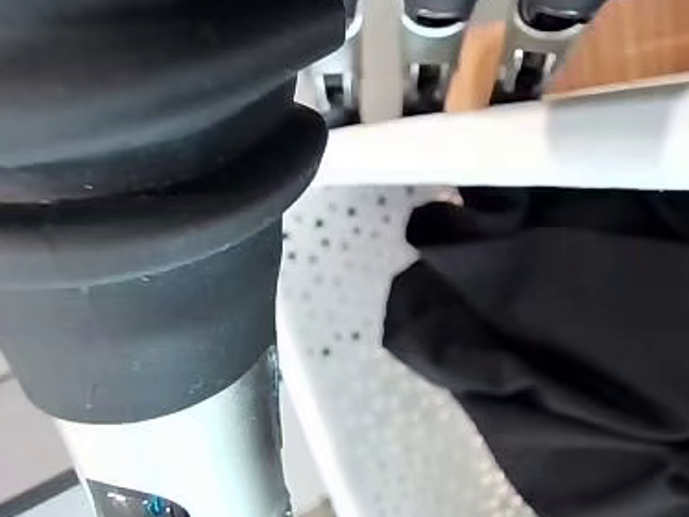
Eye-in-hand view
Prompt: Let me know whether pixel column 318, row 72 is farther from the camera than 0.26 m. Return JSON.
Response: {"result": false}

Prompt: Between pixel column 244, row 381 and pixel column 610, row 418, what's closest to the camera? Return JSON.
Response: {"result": "pixel column 244, row 381"}

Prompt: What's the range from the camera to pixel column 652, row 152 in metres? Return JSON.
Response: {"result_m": 0.111}

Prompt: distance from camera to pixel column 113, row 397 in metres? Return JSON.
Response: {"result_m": 0.066}

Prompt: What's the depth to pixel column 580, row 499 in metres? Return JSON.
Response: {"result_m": 0.208}

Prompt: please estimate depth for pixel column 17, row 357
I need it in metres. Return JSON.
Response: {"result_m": 0.064}

